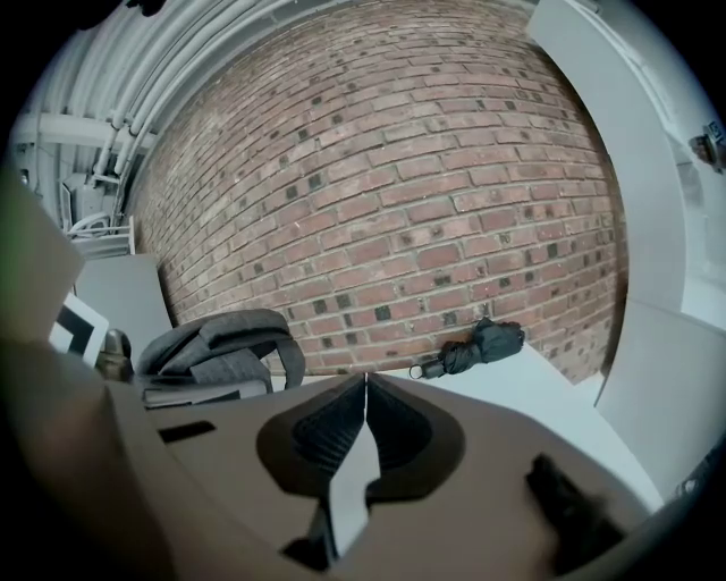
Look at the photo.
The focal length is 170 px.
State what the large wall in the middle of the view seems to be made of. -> It seems to be made of reddish bricks with mortar between them.
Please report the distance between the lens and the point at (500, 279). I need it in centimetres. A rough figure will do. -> 39cm
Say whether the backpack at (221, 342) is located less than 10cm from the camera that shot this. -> no
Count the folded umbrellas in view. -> There is one folded umbrella.
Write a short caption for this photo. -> Gripper facing a brick wall
